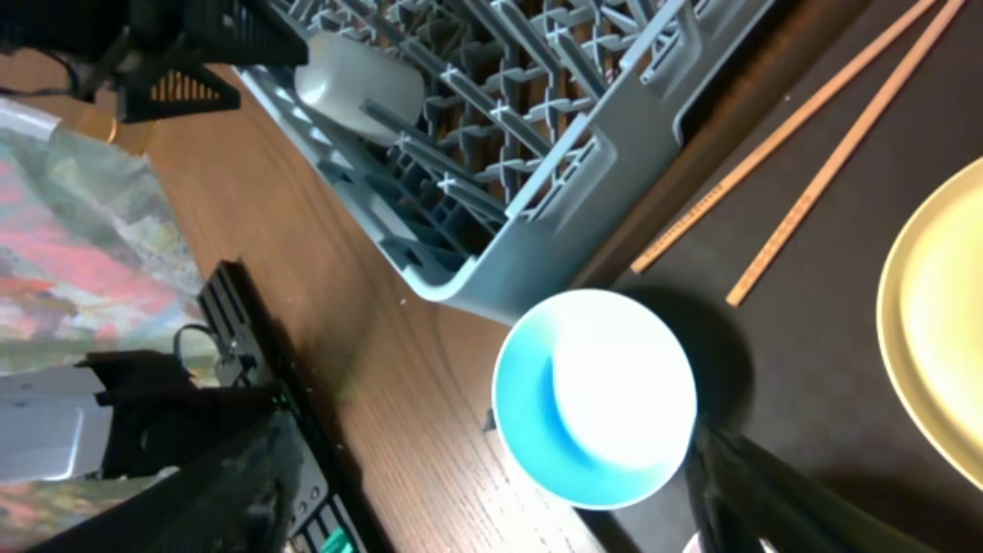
### In the camera view, which way is the light blue bowl seen at <595, 484> from the yellow plate seen at <930, 294>: left or right?
a. left b. right
a. left

### Image-space vertical direction needed to move the light blue bowl seen at <595, 484> onto the yellow plate seen at <930, 294>: up or down?
a. up b. down
a. up

### Can you tell me whether moving the gripper 20 cm forward would bring its fingertips beyond the light blue bowl seen at <595, 484>?
a. Yes b. No
a. Yes

